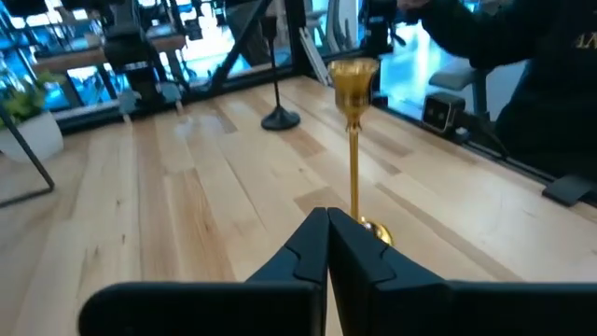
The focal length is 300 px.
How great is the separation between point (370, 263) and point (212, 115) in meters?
0.597

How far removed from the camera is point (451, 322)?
3.5 cm

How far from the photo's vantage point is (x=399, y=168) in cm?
37.9

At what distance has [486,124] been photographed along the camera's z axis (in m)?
0.395

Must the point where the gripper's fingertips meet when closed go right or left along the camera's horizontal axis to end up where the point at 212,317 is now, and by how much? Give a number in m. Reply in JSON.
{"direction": "left", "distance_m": 0.020}

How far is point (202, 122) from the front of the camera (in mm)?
585

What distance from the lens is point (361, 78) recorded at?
19.2 centimetres

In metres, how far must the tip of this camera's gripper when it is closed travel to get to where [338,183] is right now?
0.261

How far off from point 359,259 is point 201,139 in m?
0.497

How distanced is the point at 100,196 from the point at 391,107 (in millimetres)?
475

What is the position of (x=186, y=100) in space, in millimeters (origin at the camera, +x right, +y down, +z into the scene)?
(-262, -162, 690)

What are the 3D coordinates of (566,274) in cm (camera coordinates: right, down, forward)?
(20.8, 8.1, 23.3)

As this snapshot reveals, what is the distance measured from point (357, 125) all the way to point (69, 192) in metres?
0.427

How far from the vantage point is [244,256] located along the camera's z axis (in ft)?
0.947

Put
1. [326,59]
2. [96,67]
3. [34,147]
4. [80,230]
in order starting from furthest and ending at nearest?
[326,59] > [96,67] > [34,147] > [80,230]

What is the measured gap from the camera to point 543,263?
0.798 ft

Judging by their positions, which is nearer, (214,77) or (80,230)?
(80,230)

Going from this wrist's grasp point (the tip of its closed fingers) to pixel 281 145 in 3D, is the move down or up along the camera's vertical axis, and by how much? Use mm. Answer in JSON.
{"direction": "up", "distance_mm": 59}

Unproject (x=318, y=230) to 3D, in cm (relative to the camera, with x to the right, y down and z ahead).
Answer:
(0.5, 1.6, 8.4)

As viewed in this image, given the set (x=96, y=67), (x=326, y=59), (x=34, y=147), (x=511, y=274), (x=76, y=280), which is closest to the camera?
(x=511, y=274)

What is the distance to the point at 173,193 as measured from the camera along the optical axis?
0.392 m

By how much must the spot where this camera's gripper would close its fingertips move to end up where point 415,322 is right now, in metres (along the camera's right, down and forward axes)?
(0.006, 0.002, -0.069)

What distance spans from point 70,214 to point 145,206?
3.91 inches

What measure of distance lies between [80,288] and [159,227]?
0.292ft

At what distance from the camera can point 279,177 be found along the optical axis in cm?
39.3

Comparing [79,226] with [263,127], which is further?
[263,127]

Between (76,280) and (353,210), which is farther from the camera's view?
(76,280)
